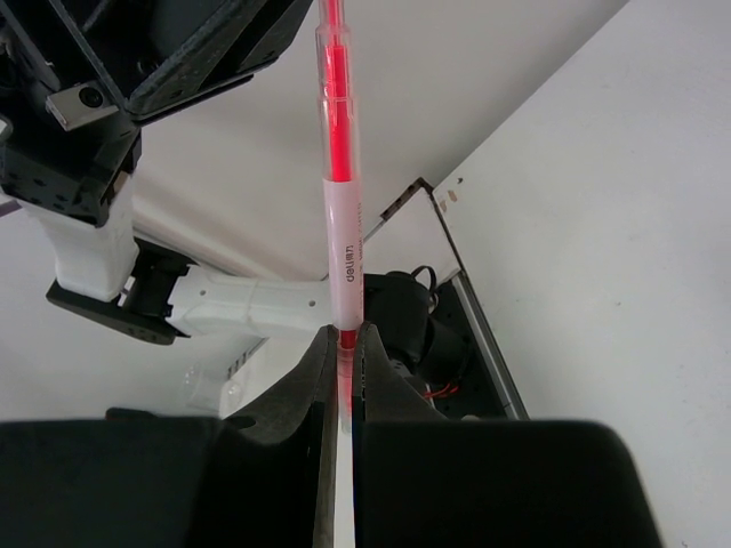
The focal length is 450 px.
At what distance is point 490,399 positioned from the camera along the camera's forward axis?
1.418 feet

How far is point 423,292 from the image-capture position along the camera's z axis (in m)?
0.421

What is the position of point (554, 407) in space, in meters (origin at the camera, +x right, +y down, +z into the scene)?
(0.160, 0.111, 0.384)

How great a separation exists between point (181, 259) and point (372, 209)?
35.3 centimetres

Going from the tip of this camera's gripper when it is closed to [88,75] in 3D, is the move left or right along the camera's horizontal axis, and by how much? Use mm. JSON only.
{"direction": "left", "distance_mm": 82}

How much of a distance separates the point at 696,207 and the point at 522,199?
0.187 metres

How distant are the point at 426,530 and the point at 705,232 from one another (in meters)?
0.416

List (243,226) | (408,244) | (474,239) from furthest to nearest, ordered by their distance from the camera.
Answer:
(243,226) > (408,244) > (474,239)

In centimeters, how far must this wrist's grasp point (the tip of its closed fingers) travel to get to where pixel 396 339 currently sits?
24.6

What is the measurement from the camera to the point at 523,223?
50.5 centimetres

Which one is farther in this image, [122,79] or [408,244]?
[408,244]

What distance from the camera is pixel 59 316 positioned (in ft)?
2.596

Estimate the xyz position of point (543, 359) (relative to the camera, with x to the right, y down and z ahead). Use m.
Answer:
(0.161, 0.075, 0.413)

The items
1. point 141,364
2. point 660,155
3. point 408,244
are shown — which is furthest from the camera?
point 141,364

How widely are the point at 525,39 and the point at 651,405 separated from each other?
484 mm

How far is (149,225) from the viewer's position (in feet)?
2.327

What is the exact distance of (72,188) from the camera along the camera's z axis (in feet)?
0.832

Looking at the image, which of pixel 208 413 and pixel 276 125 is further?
pixel 208 413

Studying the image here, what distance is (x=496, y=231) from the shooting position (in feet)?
1.755

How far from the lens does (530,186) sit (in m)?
0.521

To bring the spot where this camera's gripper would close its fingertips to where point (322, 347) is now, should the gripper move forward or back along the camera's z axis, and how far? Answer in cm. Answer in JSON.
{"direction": "back", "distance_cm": 2.9}

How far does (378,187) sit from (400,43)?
0.703ft

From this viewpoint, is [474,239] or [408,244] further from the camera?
[408,244]

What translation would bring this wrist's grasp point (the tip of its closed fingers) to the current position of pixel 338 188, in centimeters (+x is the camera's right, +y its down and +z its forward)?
(-0.2, -4.2, -3.5)

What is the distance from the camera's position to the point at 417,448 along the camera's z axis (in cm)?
3.2

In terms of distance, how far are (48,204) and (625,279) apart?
1.422 ft

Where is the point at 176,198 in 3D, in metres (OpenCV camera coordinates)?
(-0.292, -0.121, 0.687)
